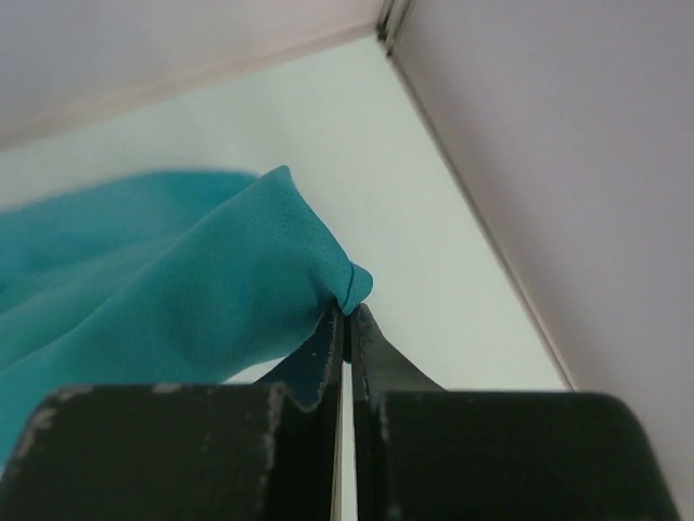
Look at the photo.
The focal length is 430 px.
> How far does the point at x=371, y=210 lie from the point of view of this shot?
54.1 cm
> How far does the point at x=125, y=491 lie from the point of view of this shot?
3.0 cm
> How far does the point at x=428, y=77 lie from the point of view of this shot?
59.6 cm
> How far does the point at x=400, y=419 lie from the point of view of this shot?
3.3 cm
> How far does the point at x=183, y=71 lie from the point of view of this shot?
51.9 cm
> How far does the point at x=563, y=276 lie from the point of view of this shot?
53.0 cm
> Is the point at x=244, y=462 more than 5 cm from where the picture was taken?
No
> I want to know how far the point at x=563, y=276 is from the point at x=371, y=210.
25.5 cm
